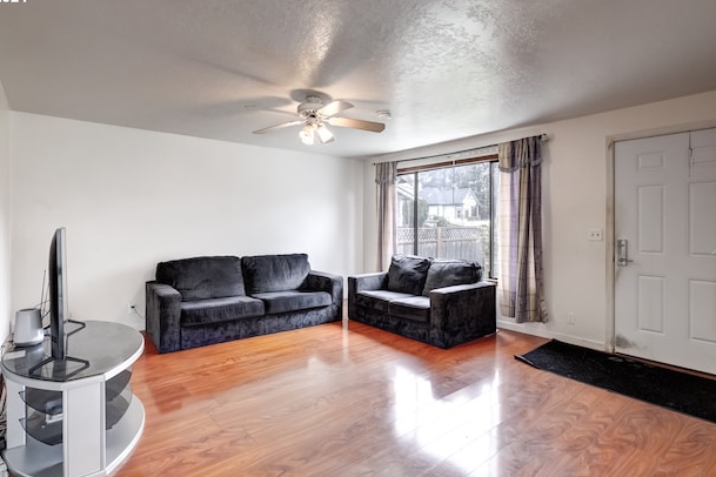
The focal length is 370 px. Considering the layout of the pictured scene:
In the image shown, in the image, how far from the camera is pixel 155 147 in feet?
14.1

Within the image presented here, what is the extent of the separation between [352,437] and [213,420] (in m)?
0.91

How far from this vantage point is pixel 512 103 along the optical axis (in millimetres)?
3401

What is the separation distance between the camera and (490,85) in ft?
9.69

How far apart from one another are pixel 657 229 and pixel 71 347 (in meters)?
4.63

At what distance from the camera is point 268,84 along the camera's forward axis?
9.39 feet

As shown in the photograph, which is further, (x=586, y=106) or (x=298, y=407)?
(x=586, y=106)

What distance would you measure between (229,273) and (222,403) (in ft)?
7.06

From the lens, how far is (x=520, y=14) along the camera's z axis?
1968 mm

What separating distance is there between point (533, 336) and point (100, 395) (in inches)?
159

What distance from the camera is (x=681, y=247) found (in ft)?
11.0

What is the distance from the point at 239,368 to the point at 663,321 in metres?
3.86

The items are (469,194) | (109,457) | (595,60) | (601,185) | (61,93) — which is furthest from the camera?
(469,194)

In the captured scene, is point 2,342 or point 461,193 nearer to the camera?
point 2,342

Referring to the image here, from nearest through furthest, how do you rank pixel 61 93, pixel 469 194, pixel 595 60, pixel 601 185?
pixel 595 60, pixel 61 93, pixel 601 185, pixel 469 194

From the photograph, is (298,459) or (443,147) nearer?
(298,459)

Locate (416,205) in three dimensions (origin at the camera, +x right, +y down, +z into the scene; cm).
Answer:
(90, -51, 573)

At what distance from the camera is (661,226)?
3.46m

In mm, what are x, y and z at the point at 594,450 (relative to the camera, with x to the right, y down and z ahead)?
(1321, 1188, 2118)

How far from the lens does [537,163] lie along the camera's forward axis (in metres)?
4.12

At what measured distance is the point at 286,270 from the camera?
495 cm

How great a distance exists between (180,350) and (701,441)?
4.02m

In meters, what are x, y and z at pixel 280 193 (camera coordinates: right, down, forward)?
(-1.13, -0.66, 5.39)
